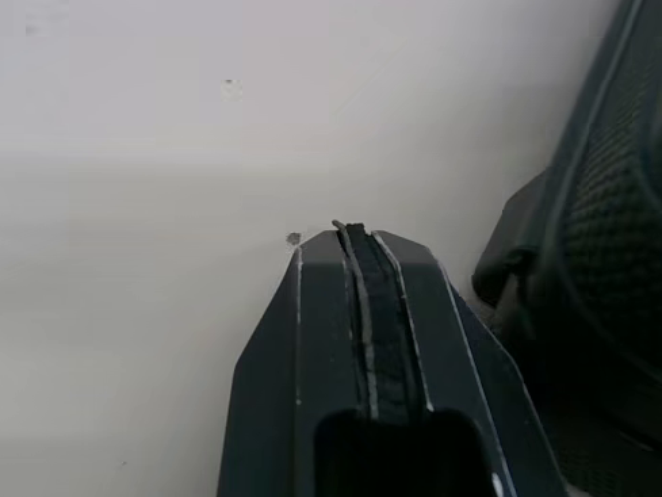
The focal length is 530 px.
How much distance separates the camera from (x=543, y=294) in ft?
0.224

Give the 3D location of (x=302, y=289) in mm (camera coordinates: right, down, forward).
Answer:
(-4, 5, 67)

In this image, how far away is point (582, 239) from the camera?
0.209ft

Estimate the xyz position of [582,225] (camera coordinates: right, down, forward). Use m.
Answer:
(0.030, -0.003, 0.064)

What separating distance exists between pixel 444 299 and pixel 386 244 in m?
0.015

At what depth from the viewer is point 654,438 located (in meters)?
0.064

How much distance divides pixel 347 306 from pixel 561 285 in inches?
1.04

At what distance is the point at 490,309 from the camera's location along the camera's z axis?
0.295ft

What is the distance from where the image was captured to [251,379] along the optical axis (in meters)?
0.061

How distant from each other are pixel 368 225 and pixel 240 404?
5.8cm

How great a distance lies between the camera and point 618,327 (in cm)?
6.0

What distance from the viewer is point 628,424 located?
0.065 m

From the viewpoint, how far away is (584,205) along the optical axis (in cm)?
6.6

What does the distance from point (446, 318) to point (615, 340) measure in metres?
0.019

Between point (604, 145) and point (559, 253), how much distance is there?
16 millimetres

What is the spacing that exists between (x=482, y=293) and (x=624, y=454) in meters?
0.033

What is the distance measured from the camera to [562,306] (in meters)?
0.065

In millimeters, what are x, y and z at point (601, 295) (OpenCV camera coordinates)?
(31, 5, 61)
